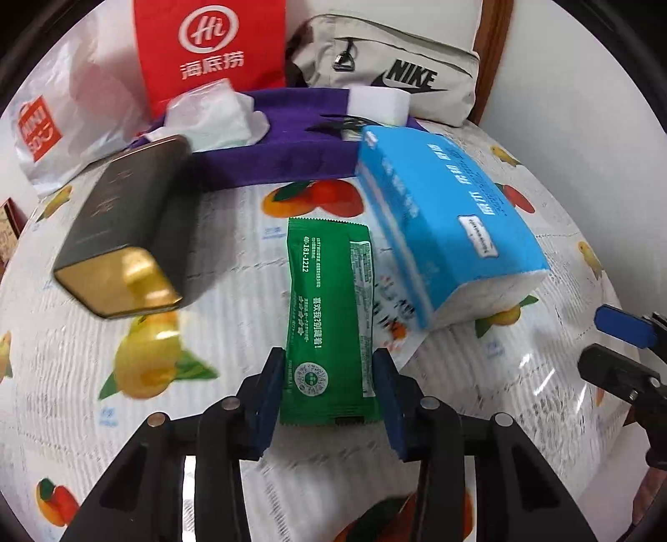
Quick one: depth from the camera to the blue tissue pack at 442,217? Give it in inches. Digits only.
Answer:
4.7
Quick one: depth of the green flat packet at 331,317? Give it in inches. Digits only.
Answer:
5.1
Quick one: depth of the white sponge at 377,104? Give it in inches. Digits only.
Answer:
9.8
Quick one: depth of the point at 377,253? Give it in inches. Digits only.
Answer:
6.9
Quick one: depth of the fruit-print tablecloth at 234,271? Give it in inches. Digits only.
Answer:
6.3
